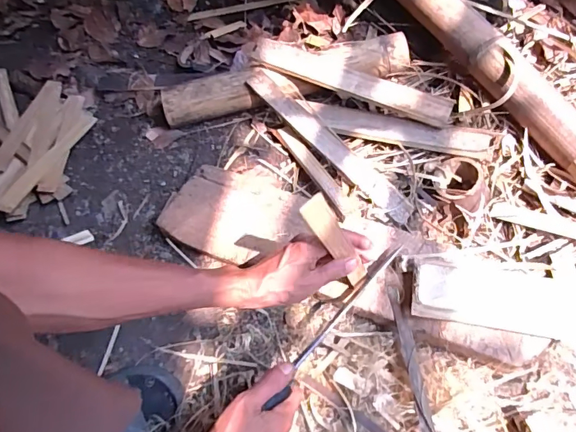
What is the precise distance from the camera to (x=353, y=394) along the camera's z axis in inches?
22.05

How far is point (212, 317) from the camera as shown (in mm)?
646

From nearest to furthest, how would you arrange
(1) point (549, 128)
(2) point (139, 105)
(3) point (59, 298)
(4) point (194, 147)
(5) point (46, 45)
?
(3) point (59, 298) < (1) point (549, 128) < (4) point (194, 147) < (2) point (139, 105) < (5) point (46, 45)

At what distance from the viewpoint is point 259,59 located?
30.41 inches

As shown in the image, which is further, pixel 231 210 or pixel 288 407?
pixel 231 210

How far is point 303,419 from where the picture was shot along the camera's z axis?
22.96 inches

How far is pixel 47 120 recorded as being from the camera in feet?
2.753

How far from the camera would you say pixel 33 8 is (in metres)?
1.093

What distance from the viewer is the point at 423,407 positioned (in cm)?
51.7

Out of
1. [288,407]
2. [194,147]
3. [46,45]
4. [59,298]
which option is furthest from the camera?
[46,45]

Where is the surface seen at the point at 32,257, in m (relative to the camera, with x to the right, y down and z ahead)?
(-0.204, 0.031, 0.400)

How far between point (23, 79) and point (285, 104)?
572mm

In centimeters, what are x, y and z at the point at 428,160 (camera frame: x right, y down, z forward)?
(22.0, -8.7, 67.5)

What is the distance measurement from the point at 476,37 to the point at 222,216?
49.2 centimetres

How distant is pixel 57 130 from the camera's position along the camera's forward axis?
82.5 cm

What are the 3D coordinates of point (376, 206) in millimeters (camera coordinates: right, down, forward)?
(133, -15, 657)

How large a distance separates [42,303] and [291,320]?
31.4 cm

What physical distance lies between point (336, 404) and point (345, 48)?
55.2 cm

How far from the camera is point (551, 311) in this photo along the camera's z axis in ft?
1.901

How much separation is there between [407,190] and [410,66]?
24.1 cm

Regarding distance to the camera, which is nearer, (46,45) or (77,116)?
(77,116)

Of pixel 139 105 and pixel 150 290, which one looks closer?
pixel 150 290

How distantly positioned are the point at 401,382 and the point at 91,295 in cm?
35.4
